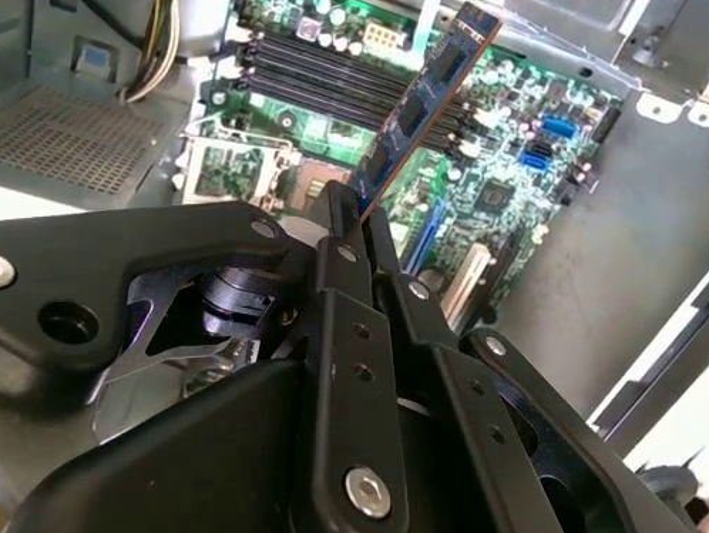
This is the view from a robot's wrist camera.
the ram located at (430,89) range from camera	14 cm
the spot at (570,519) depth value	10 cm
the spot at (279,389) depth from viewpoint	8 cm
nearest to cam (the spot at (641,240)|the spot at (151,225))	the spot at (151,225)
distance from the spot at (584,441) to the ram located at (430,89)	9 cm
the spot at (402,9) depth (from camera)	32 cm
viewer distance to the spot at (584,441)	10 cm
the spot at (29,42) distance from lens	31 cm
